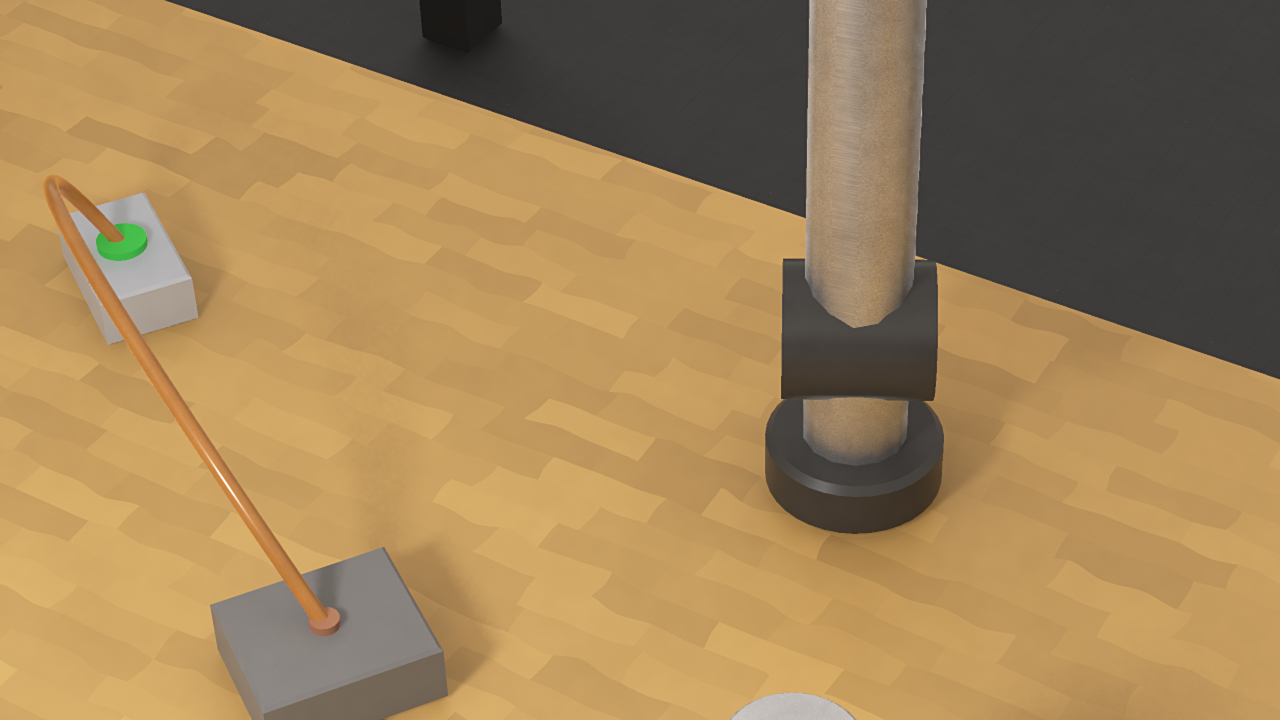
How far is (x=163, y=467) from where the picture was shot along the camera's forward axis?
5.135ft

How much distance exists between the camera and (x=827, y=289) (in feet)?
4.703

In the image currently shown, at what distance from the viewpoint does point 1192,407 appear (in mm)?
1582

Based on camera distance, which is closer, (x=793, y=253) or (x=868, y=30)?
(x=868, y=30)

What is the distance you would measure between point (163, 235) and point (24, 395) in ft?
0.426

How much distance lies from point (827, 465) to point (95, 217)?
46.3 cm

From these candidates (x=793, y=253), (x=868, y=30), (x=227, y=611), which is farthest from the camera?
(x=793, y=253)

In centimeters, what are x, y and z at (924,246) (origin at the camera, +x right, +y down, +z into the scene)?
(29.4, -11.7, 291.9)

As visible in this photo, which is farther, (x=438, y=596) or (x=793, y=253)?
(x=793, y=253)

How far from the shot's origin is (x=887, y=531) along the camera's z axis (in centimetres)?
151.2

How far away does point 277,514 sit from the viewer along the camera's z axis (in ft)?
5.034

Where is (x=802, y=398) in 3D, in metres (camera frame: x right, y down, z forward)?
(0.085, 0.020, 1.477)

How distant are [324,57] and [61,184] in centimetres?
31.9

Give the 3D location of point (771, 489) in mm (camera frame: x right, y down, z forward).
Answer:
(71, 70, 1529)

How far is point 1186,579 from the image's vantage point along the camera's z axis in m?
1.480

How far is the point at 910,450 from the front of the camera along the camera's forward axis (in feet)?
4.951

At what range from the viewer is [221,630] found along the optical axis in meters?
1.423

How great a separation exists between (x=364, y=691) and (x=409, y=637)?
0.116ft

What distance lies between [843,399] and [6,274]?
543mm

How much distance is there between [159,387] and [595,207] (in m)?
0.398

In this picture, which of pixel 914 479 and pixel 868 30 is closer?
pixel 868 30

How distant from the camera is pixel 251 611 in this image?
142.7 cm

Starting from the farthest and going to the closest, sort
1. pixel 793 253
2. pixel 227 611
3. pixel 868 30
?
1. pixel 793 253
2. pixel 227 611
3. pixel 868 30
